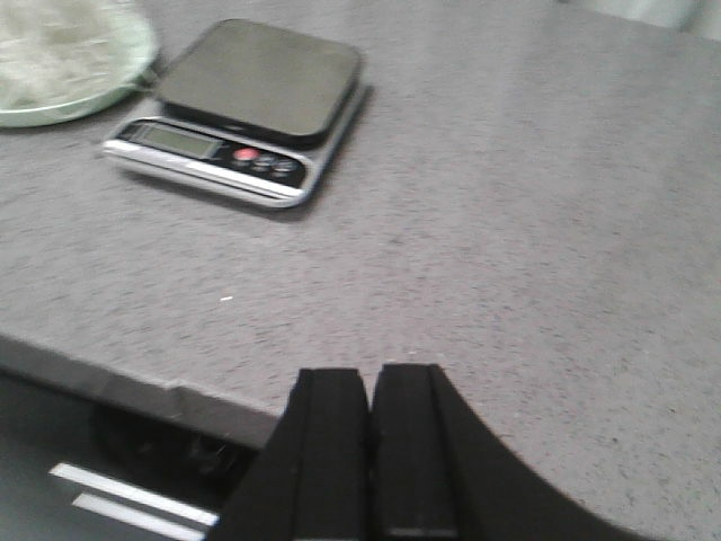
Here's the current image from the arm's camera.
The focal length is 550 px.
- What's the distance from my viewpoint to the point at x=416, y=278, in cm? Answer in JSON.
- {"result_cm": 37.0}
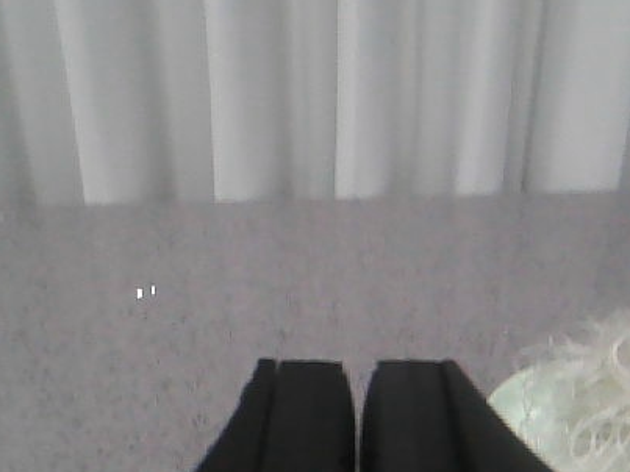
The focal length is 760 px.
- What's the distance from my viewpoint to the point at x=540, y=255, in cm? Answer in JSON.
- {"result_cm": 68.7}
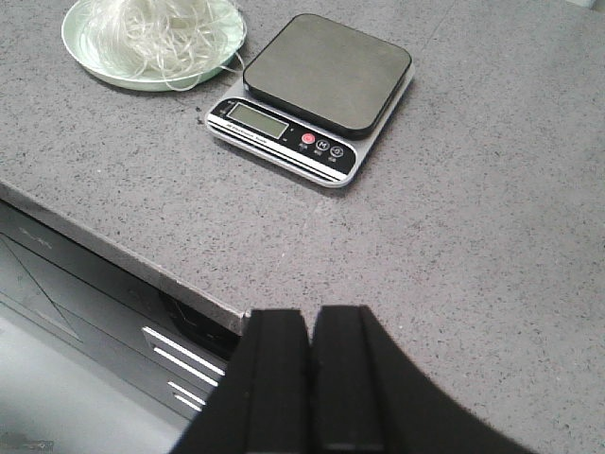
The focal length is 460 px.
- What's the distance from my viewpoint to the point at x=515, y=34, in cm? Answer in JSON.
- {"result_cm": 60.7}
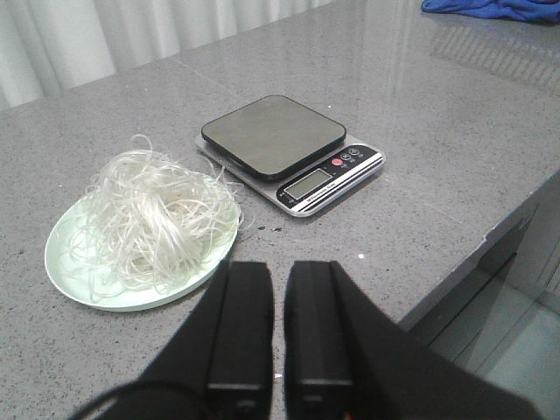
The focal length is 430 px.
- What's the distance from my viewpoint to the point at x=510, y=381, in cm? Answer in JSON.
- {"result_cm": 122.0}
